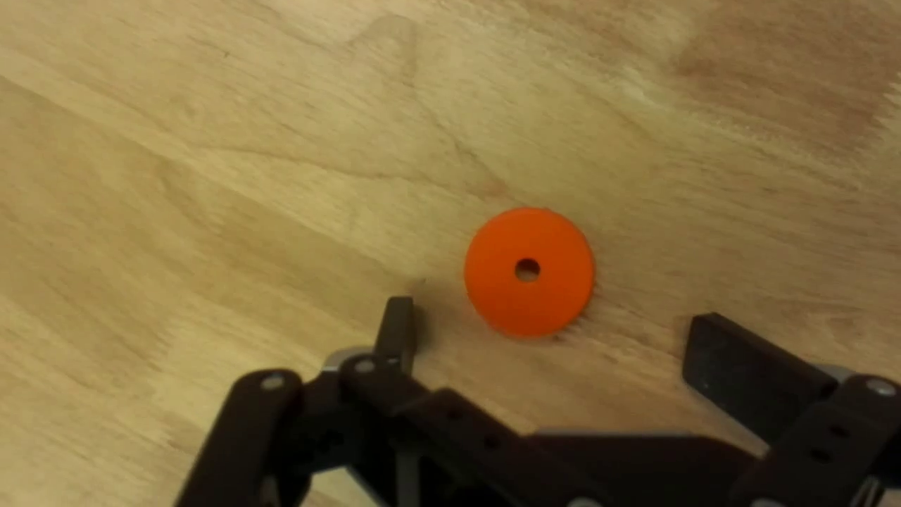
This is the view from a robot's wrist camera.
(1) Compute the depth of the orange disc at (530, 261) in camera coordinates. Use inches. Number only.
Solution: 6
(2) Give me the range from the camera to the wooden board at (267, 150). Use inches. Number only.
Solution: 6
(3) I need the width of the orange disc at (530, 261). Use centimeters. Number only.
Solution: 4
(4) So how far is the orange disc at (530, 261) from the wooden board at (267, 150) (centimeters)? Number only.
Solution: 9
